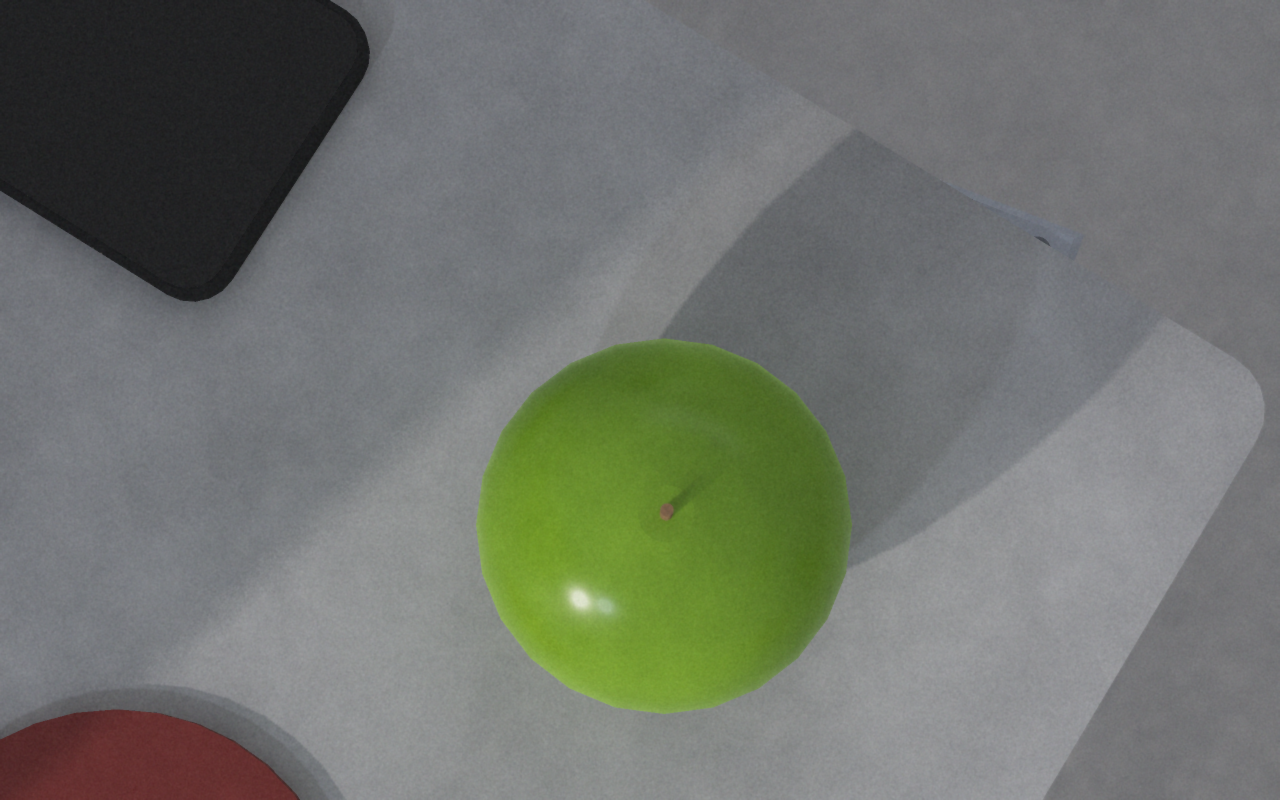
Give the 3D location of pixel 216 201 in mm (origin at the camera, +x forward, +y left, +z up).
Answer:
(584, 92, 43)

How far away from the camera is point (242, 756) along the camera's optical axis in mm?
574

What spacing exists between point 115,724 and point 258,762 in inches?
1.25

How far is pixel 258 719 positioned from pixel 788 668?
0.11 metres

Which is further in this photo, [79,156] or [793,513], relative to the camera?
[79,156]

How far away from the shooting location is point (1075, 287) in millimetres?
591

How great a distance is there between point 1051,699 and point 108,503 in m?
0.21

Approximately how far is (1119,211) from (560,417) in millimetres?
753

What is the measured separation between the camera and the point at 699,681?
20.72 inches

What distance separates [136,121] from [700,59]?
0.12 metres

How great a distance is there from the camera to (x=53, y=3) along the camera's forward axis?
58.8 centimetres

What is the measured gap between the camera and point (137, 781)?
0.57m

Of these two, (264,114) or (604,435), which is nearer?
(604,435)

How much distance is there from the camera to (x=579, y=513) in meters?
0.52

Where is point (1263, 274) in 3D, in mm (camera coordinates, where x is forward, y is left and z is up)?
(1234, -285, 57)

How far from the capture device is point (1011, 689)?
581 millimetres

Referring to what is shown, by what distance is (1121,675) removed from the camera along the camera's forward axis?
1.21 metres

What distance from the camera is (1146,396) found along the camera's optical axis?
23.15 inches

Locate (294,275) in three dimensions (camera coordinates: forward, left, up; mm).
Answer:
(590, 76, 27)

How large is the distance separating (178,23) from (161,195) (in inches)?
1.50
